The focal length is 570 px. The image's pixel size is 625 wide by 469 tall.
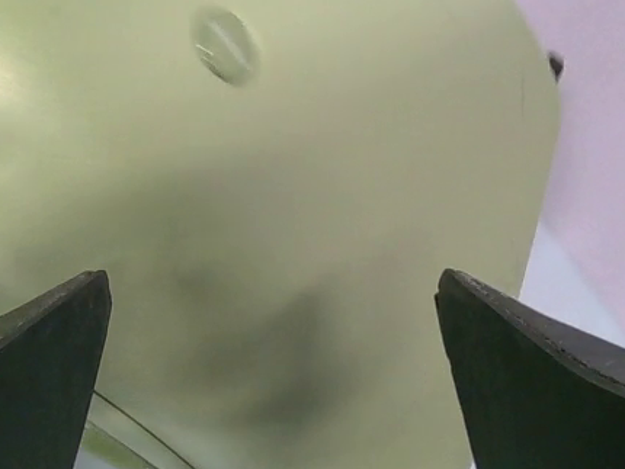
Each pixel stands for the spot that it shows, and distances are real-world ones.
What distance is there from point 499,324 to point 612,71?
0.606 m

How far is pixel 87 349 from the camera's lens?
0.434ft

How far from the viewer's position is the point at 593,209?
69.3 cm

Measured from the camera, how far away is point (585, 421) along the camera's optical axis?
0.083m

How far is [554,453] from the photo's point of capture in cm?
9.3

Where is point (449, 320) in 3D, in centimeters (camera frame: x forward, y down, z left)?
(14.6, 2.1, -3.4)

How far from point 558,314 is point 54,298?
67.5cm

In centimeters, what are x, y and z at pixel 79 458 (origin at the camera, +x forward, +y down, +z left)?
(43.2, 17.2, 18.0)

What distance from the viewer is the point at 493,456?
0.118 metres

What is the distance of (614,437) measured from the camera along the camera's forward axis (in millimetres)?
76

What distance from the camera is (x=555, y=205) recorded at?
0.730 m

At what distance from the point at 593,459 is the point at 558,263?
0.701m

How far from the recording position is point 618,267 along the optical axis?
2.293ft

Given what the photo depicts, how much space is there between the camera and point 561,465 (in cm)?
9.1

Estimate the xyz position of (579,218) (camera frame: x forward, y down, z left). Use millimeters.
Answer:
(712, -21, -322)
